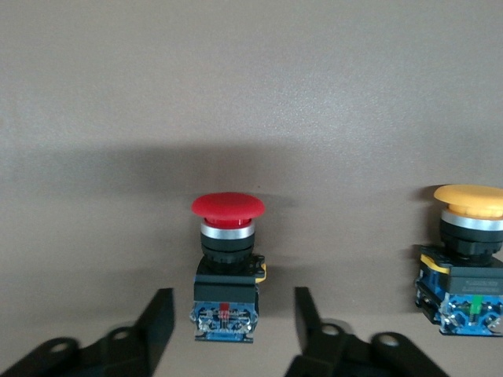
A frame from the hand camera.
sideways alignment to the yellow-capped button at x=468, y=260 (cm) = 12.0 to the right
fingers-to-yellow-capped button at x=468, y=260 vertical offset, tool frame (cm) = 2.5 up
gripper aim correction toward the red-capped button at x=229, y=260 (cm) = 0.2 to the left; 2.5 up
